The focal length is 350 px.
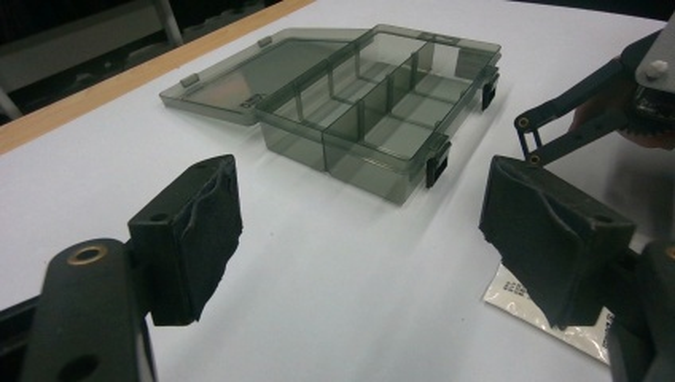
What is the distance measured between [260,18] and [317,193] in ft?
1.42

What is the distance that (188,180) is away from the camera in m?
0.09

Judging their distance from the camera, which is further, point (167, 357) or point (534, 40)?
point (534, 40)

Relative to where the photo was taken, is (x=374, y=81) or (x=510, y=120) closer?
(x=510, y=120)

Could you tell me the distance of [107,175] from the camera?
0.28 metres

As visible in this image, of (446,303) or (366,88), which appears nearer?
(446,303)

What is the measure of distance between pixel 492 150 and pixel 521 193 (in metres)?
0.21

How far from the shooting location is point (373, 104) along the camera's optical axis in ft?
0.95

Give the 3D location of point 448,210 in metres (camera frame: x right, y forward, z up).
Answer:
(0.075, 0.235, -0.013)

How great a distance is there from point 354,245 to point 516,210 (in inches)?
5.41

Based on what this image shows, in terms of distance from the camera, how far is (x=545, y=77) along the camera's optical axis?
362 mm

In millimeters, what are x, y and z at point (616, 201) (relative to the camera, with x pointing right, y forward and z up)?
(191, 234, -7)

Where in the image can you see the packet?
(529, 304)

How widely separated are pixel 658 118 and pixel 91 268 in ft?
0.77

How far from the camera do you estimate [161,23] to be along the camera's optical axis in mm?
1602

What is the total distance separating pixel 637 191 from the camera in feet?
0.79

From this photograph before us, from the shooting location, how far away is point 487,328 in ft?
0.58

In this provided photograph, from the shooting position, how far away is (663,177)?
0.25 m
